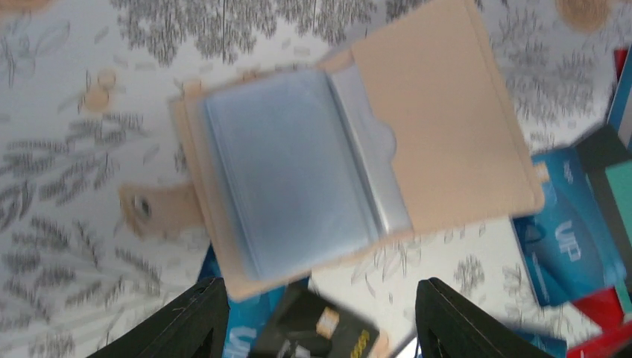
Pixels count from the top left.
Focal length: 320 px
how far till the fingertips are even with the black VIP card at (312, 330)
Reply in plain English. The forward distance from the fingertips along the gripper's pointing direction to the black VIP card at (312, 330) is 1.7 in.
How far laterally do the gripper fingers have to travel to be aligned with the black VIP card at (312, 330)? Reply in plain English. Seen from the wrist camera, the black VIP card at (312, 330) is offset from the fingertips by 0.2 in left.
